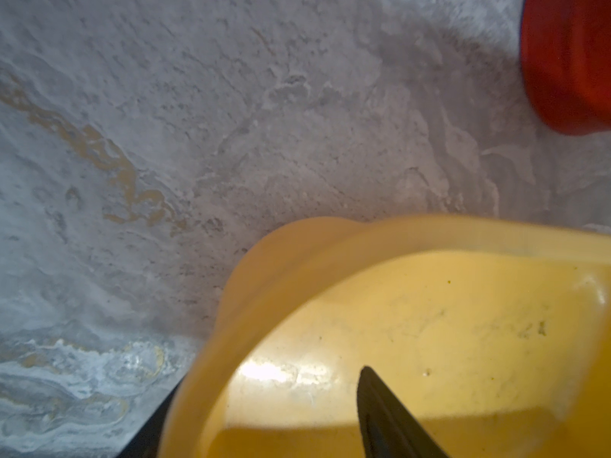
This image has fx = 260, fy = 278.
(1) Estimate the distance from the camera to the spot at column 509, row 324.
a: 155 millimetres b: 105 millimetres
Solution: a
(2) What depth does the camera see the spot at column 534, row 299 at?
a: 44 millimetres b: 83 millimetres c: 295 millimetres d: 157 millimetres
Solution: d
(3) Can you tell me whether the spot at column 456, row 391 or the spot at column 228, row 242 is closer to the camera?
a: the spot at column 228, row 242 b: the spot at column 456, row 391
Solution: a
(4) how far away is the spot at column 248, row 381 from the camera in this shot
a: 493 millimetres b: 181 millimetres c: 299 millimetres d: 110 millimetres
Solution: d
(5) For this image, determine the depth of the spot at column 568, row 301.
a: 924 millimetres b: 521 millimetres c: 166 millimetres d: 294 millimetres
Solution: c
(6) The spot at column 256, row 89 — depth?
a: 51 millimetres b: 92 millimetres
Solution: b
